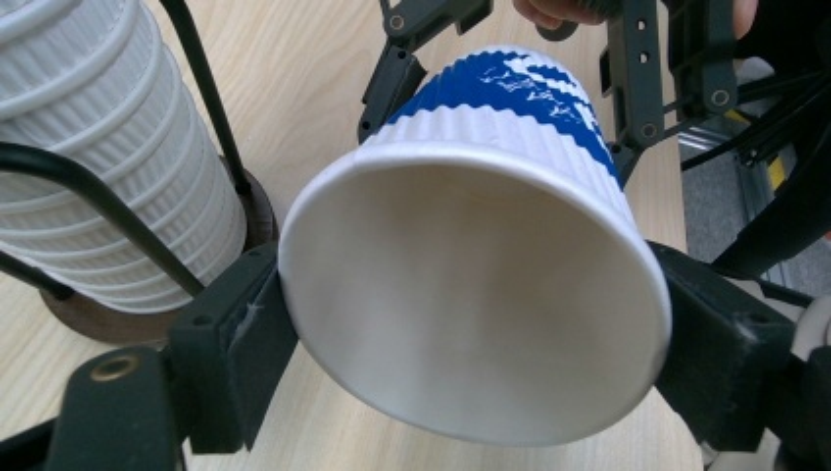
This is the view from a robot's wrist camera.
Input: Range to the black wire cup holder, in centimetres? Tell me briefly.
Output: Depth: 18.9 cm.
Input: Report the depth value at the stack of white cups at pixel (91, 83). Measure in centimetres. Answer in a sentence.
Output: The depth is 10.1 cm.
